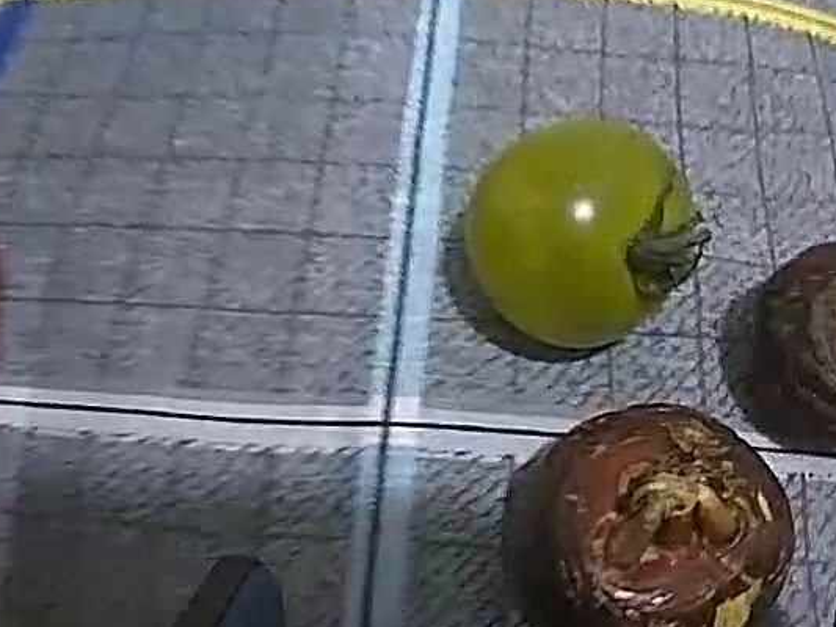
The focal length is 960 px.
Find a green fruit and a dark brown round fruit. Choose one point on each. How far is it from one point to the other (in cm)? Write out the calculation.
Green fruit: pixel (582, 228), depth ~ 14.3 cm
Dark brown round fruit: pixel (643, 532), depth ~ 12.4 cm
Offset in the image plane ~ 4.2 cm
Depth offset = 14.3 - 12.4 = 1.9 cm
Distance = sqrt(offset in the image plane**2 + depth offset**2) = sqrt(4.2**2 + 1.9**2) = 4.6 cm
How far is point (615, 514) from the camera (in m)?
0.125
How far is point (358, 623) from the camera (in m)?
0.135
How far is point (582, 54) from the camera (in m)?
0.203
